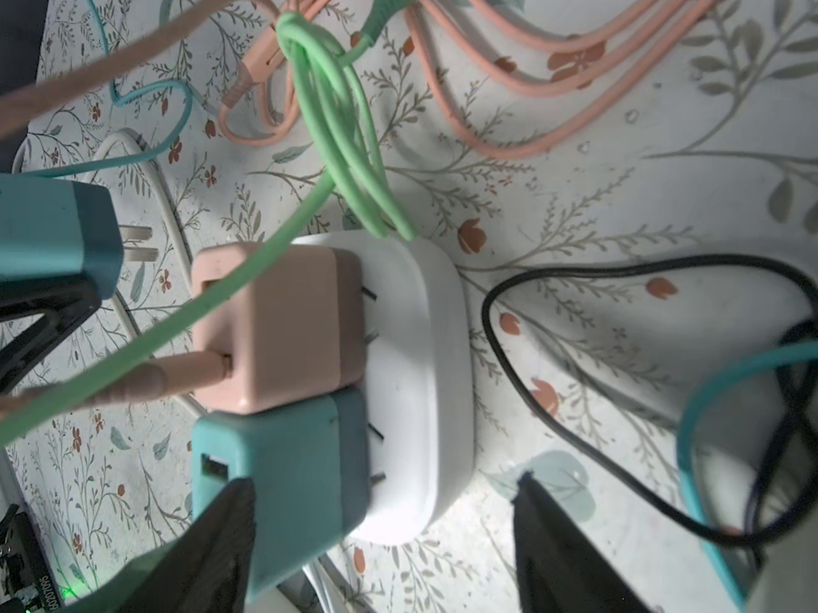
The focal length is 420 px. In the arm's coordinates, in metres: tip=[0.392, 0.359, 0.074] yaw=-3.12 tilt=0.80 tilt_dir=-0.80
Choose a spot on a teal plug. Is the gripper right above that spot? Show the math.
Teal plug: pixel (300, 447)
Where the gripper would land: (455, 448)
Gap right in the image ≈ -0.028 m
Gap up in the image ≈ 0.006 m
Image right, in the arm's axes = (cos(yaw), sin(yaw)) = (cos(-3.12), sin(-3.12)) = (-1.000, -0.022)
Image up, in the arm's axes = (-sin(yaw), cos(yaw)) = (0.022, -1.000)
Move = gap right × image right + gap up × image up = -0.028 × (-1.000, -0.022) + 0.006 × (0.022, -1.000) = (0.028, -0.005) m
New position = tip + move = (0.392, 0.359) + (0.028, -0.005) = (0.420, 0.354) m
Distance to move = √(0.028² + (-0.005)²) = 0.028 m
Lined up (within 0.02 m)? 0.028 ≥ 0.02, so no
